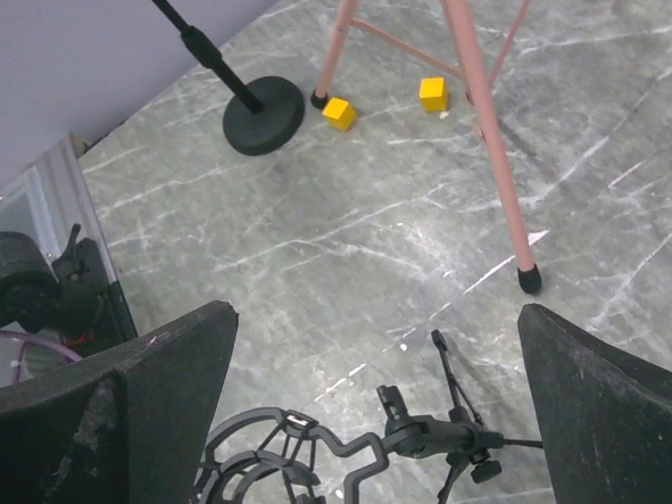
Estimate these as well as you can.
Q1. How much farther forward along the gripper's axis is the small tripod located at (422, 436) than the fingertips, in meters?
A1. About 0.007 meters

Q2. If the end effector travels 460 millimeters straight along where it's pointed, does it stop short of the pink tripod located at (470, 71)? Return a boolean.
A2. False

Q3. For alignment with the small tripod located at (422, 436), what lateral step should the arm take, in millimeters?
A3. 20 millimeters to the right

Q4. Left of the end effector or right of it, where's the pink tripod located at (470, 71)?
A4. Right

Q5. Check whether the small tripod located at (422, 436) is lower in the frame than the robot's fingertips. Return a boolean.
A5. True

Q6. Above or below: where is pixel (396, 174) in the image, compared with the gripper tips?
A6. Above

